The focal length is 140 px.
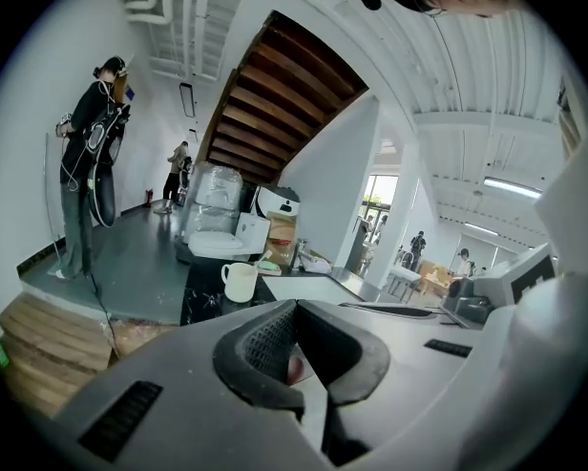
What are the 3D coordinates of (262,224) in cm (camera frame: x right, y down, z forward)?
(-29.8, -9.7, 131.8)

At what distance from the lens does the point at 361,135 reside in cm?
130.7

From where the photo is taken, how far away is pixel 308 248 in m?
1.712

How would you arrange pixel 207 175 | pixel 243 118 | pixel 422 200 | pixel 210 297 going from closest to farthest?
pixel 210 297 → pixel 207 175 → pixel 243 118 → pixel 422 200

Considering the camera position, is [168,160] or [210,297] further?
[168,160]

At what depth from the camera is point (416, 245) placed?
3.827m

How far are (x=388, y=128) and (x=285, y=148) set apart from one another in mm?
1590

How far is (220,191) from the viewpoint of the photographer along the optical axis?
4.492 feet

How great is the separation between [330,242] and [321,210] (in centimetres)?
39.8

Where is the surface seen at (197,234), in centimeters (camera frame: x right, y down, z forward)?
(-85.3, -0.3, 113.2)

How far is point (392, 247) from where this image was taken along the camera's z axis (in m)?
1.726

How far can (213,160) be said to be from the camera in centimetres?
207.7

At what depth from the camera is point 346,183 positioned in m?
1.422

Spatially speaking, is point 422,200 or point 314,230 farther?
point 422,200

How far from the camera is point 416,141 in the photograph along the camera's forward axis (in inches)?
58.12

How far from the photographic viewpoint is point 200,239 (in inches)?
41.87

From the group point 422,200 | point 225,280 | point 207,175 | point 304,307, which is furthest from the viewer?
point 422,200

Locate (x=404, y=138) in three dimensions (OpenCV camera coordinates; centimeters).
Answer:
(161.0, -141.2, 152.9)

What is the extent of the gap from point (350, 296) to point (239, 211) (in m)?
1.434

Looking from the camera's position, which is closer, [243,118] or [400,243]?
[243,118]

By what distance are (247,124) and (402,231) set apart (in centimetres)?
252.5

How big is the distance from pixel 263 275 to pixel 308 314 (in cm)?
56.7

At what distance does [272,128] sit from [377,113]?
137.2cm
